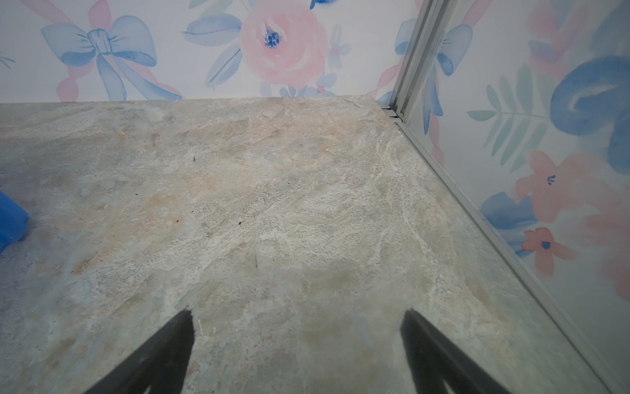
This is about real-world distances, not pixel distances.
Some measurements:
(1) Judging from the image, how far is the spot at [128, 361] from the spot at [529, 302]? No need to be exact.
Solution: About 11 in, straight-line.
(2) Which one is closer to the lens, the spot at [282, 284] or the spot at [63, 208], in this image?
Solution: I'd say the spot at [282, 284].
(3) The spot at [111, 367] is how far from the camera? No need to be exact.
Solution: Somewhere near 6 in.
(4) I need to know which is nearer the camera, the spot at [431, 216] or the spot at [80, 360].
Solution: The closer one is the spot at [80, 360].
(5) Please identify which of the spot at [128, 361] and the spot at [529, 302] is nearest the camera.
Solution: Closer: the spot at [128, 361]
